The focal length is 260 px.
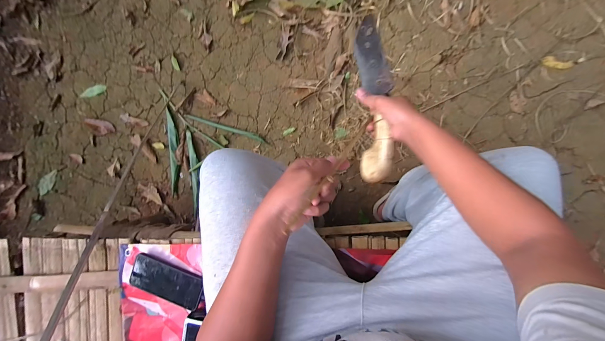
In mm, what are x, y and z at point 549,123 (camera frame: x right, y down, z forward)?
(841, -159, 902)

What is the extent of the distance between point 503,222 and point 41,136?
156.7cm

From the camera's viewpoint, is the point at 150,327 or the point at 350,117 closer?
the point at 150,327

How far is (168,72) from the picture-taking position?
1.05 meters

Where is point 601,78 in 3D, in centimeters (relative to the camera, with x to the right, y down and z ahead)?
(101.9, -31.3, 90.1)

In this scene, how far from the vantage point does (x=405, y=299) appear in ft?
1.28

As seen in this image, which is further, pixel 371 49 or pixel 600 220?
pixel 600 220

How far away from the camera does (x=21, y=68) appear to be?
42.88 inches

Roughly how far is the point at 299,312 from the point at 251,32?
1.00m

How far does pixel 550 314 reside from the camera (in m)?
0.23

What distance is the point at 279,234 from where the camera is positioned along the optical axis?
35.2 centimetres

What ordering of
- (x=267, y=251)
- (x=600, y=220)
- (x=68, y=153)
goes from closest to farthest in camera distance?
(x=267, y=251), (x=600, y=220), (x=68, y=153)

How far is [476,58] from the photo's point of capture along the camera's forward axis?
926 mm

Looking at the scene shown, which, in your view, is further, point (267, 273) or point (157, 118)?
point (157, 118)

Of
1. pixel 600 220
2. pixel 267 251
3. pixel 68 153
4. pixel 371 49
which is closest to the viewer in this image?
pixel 267 251

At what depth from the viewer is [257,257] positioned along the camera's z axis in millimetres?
353

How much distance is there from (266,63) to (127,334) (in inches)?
36.50

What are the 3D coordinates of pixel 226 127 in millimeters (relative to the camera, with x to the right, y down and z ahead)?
(-299, -168, 1035)

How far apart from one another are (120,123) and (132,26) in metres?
0.39

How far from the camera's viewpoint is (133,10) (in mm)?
1044

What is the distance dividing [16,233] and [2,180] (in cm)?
23.5

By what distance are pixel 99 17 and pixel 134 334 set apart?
3.859 ft

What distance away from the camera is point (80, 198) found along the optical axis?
109.1cm
